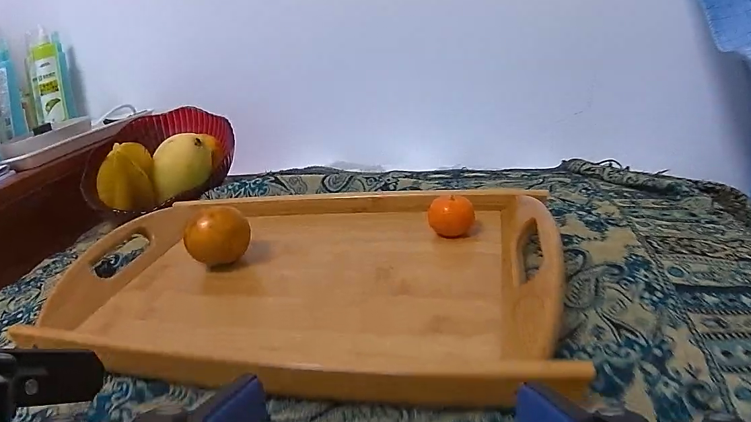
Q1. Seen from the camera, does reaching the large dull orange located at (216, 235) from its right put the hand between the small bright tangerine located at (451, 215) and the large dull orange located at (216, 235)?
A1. yes

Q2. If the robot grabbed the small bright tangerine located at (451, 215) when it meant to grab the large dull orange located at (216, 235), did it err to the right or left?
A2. right

